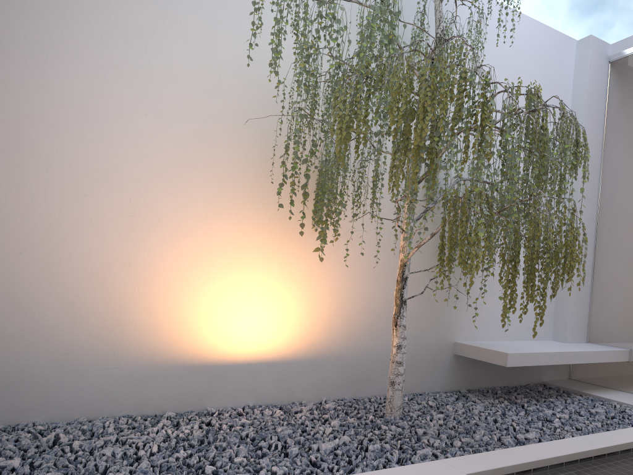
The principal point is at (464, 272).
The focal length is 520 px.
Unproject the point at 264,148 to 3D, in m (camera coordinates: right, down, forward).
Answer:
(-1.33, -0.82, 3.43)

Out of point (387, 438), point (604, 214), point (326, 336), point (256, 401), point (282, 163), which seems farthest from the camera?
point (604, 214)

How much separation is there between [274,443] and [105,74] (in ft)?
7.45

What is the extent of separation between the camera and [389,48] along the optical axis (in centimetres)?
293

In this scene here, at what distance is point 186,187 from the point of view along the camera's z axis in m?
3.17

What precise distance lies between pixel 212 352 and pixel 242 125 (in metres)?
1.45

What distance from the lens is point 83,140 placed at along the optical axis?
2866 millimetres

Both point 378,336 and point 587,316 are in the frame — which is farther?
point 587,316

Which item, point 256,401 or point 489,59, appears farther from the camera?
point 489,59

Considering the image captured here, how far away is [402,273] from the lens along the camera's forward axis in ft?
11.3

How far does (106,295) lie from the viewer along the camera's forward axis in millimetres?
2946

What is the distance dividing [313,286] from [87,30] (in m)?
1.93

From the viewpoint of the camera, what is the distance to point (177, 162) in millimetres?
3137

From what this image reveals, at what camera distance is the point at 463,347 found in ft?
14.0

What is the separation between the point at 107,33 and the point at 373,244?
6.62 feet

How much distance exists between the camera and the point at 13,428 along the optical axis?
2.69 metres

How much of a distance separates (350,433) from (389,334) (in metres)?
1.15

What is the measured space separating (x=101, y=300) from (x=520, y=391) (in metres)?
3.14

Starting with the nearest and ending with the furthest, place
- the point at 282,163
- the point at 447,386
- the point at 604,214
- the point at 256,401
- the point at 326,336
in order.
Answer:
the point at 282,163, the point at 256,401, the point at 326,336, the point at 447,386, the point at 604,214

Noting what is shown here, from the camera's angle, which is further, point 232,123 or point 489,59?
point 489,59

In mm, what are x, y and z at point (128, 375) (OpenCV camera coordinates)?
(-1932, 598, 3018)

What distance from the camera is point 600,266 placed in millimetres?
5026

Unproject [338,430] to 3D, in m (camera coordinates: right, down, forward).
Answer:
(-0.70, 0.91, 3.01)
